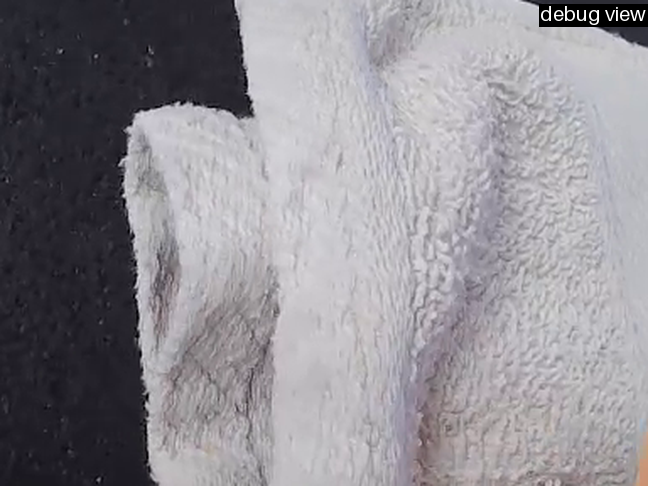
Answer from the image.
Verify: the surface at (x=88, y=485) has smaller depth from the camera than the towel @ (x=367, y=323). No
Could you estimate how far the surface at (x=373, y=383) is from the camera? Approximately 4.3 inches
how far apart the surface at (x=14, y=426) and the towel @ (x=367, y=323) Approximately 2.2 inches
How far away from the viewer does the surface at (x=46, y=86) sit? Approximately 5.7 inches
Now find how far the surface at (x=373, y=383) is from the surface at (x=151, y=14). Approximately 3.2 inches
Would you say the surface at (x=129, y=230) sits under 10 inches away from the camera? Yes
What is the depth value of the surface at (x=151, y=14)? Approximately 6.1 inches
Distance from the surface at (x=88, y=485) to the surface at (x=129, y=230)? Approximately 1.6 inches
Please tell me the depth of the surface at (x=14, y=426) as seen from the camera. Approximately 5.1 inches
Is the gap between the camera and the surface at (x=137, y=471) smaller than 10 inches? Yes
